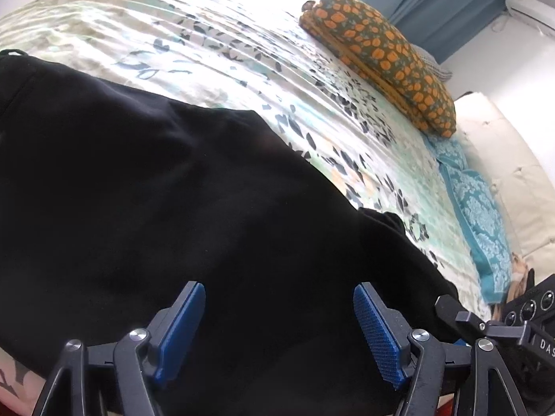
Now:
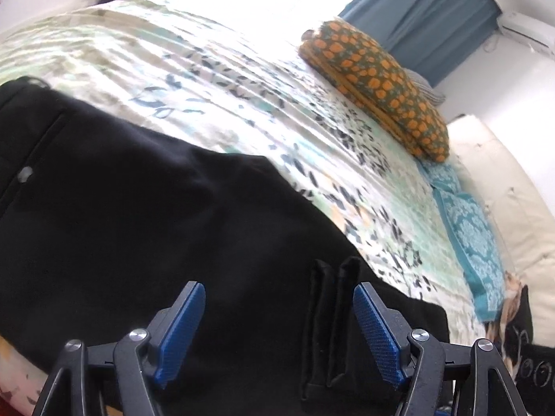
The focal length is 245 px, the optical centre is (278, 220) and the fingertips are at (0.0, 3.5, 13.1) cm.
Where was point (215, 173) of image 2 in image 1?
[195, 127]
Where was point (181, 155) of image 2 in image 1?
[156, 108]
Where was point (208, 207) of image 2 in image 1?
[185, 161]
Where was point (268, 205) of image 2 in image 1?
[256, 162]
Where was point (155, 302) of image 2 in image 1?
[132, 275]
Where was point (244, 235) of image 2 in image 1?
[226, 195]
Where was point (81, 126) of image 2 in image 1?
[50, 85]
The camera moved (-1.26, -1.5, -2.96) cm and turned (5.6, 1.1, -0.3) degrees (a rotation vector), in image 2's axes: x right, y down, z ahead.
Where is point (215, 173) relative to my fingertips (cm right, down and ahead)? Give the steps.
Same point in image 1: (195, 127)
Lens distortion: too large to triangulate
Depth ≈ 21.2 cm
Right of the camera ≈ -5.7 cm
Down from the camera ≈ -4.2 cm
From the fingertips = (right, down, depth) - fingertips = (-5.7, -4.2, 21.2) - (0.0, 3.5, 13.1) = (-5.7, -7.7, 8.1) cm
Between the fingers? no
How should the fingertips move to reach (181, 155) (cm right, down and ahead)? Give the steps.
Same point in image 1: (156, 108)
Lens distortion: too large to triangulate
Depth ≈ 19.3 cm
Right of the camera ≈ -8.3 cm
Down from the camera ≈ -5.6 cm
From the fingertips = (right, down, depth) - fingertips = (-8.3, -5.6, 19.3) - (0.0, 3.5, 13.1) = (-8.3, -9.1, 6.2) cm
Between the fingers? no
